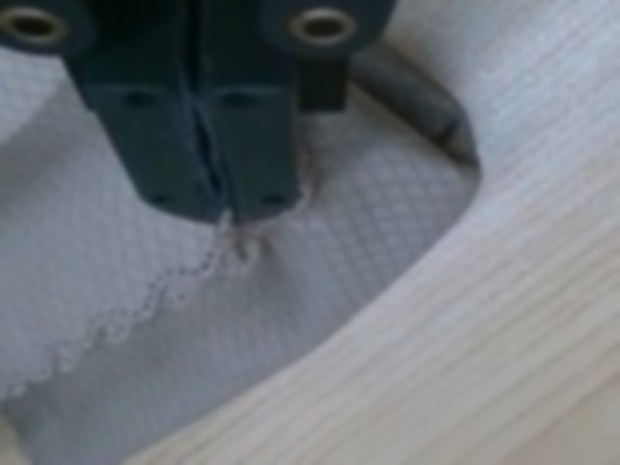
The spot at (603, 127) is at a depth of fourteen centimetres.
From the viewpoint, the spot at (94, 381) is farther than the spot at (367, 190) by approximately six centimetres.
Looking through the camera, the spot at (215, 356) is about sixteen centimetres away.
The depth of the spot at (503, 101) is fourteen centimetres.
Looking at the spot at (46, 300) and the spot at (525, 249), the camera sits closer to the spot at (46, 300).
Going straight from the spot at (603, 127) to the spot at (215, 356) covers eight centimetres.
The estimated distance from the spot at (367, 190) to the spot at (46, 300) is five centimetres.
